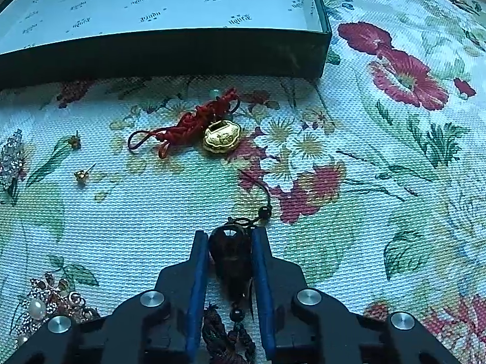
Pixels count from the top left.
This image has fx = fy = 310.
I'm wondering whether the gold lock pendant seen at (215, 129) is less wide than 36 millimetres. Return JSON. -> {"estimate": true}
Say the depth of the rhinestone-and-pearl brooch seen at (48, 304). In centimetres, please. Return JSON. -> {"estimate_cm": 10.3}
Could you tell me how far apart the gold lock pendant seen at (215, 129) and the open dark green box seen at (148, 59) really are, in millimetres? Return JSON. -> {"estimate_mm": 67}
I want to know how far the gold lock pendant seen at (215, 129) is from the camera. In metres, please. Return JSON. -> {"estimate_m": 0.156}
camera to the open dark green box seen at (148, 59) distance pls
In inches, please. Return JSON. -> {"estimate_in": 7.0}
